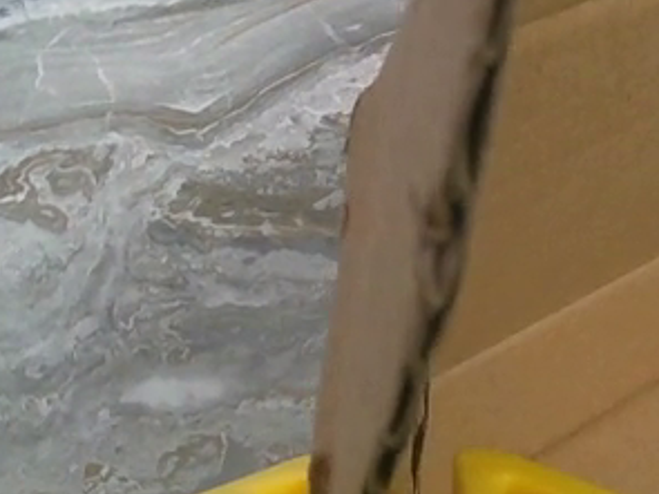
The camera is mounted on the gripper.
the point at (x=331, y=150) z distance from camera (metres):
0.361
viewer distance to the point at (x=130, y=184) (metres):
0.360
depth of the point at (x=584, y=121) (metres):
0.142
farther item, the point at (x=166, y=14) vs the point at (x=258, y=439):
point at (x=166, y=14)
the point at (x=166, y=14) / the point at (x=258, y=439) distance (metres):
0.243
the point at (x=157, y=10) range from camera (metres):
0.441
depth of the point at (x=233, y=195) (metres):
0.350
